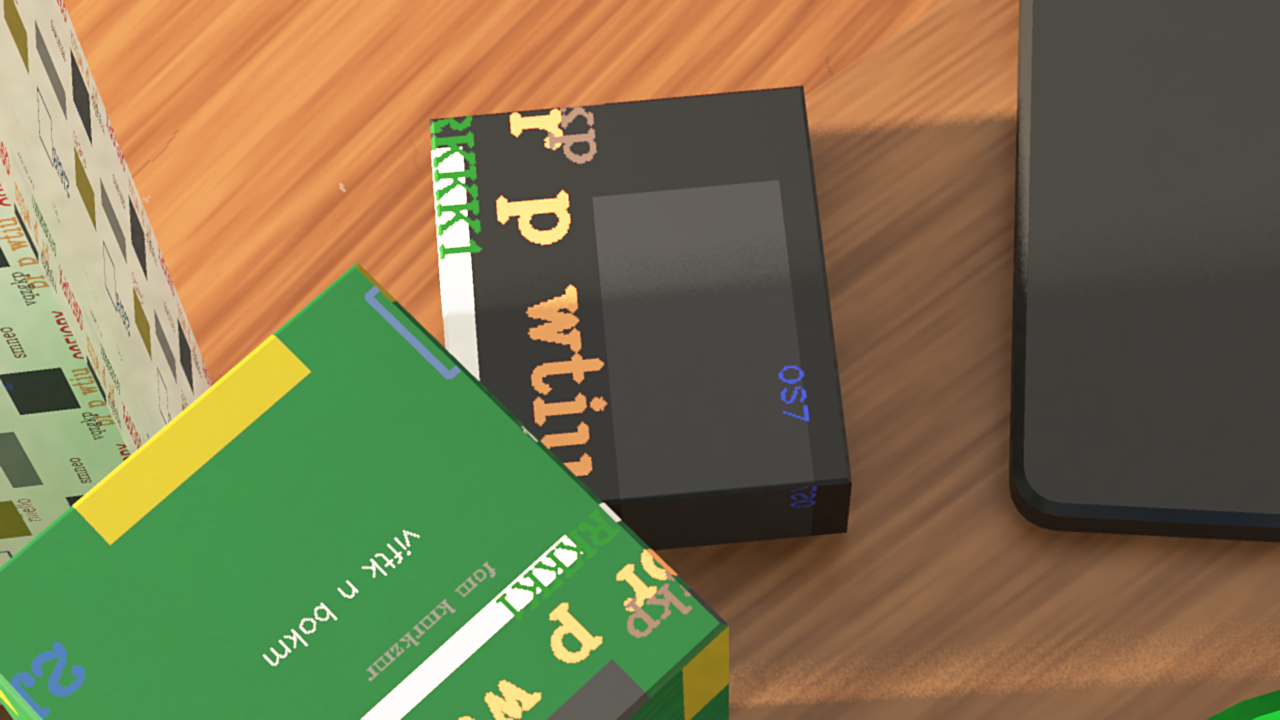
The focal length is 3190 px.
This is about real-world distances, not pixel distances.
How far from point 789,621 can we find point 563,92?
0.398 ft

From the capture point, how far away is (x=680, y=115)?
61.2 cm

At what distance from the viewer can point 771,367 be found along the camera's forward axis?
59.1cm

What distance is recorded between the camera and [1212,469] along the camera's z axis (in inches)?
23.56

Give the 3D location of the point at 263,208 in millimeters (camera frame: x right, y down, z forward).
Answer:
(-75, -30, 638)

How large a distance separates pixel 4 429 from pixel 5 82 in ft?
0.253

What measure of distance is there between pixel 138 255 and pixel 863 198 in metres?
0.167

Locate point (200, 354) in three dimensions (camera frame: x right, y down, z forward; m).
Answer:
(-0.083, -0.001, 0.602)

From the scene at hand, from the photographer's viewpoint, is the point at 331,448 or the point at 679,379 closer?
the point at 331,448

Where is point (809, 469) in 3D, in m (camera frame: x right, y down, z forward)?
(0.031, 0.020, 0.583)

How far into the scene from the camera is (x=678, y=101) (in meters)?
0.613

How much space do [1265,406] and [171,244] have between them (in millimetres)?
217

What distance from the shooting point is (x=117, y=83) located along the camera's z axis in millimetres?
650

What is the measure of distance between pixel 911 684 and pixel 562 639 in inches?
8.74

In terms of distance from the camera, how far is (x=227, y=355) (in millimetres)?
626

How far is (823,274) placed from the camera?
0.598 m

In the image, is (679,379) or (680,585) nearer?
(680,585)

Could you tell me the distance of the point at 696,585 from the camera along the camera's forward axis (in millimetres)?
605

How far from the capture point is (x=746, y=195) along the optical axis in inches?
23.80

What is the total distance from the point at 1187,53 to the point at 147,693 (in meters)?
0.317
